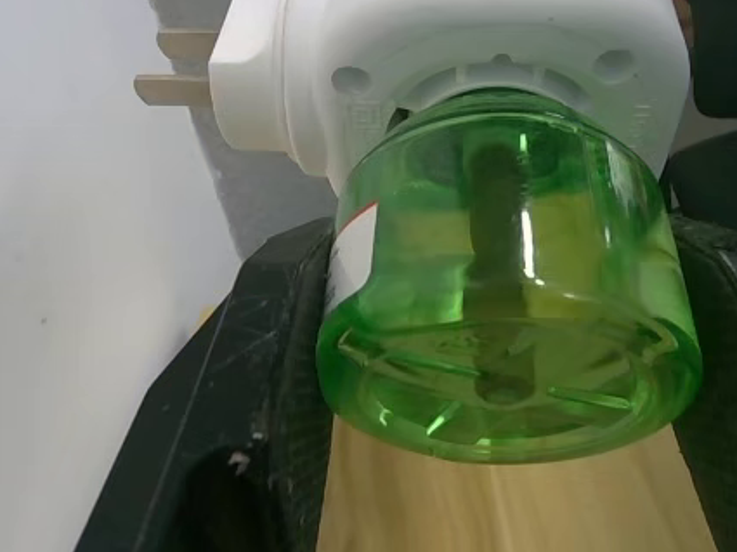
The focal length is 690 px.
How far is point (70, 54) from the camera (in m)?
0.391
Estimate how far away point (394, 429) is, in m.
0.079
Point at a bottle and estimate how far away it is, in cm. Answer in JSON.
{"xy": [510, 322], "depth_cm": 6.4}
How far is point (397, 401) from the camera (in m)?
0.076
